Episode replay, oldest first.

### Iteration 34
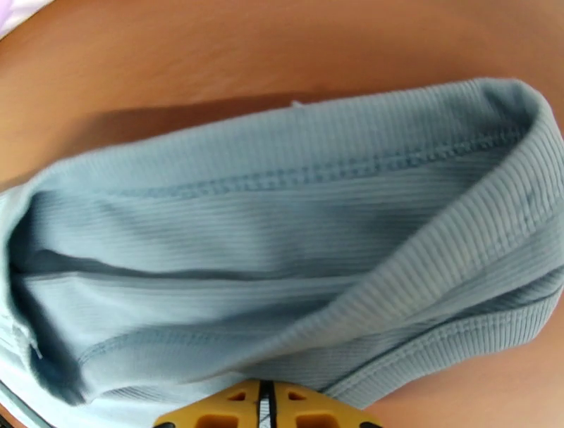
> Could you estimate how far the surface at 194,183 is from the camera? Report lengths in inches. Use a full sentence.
The surface at 194,183 has a depth from the camera of 2.8 in.
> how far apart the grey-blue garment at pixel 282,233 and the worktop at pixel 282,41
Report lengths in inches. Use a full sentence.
Measured in 3D, the distance from the grey-blue garment at pixel 282,233 to the worktop at pixel 282,41 is 1.9 in.

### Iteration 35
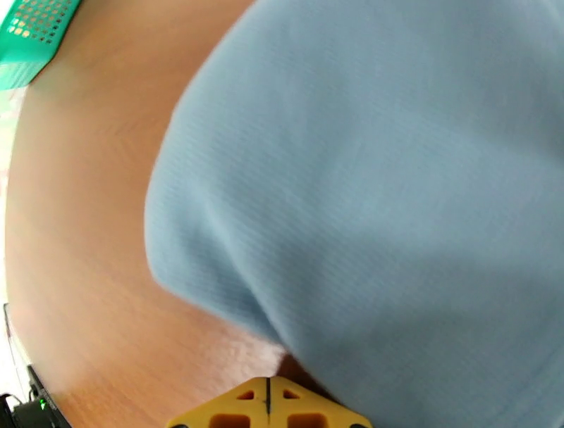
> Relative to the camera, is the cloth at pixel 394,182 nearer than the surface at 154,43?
Yep.
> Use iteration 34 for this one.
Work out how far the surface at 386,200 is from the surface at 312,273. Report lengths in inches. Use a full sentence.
A straight line from the surface at 386,200 to the surface at 312,273 would be 1.0 in long.
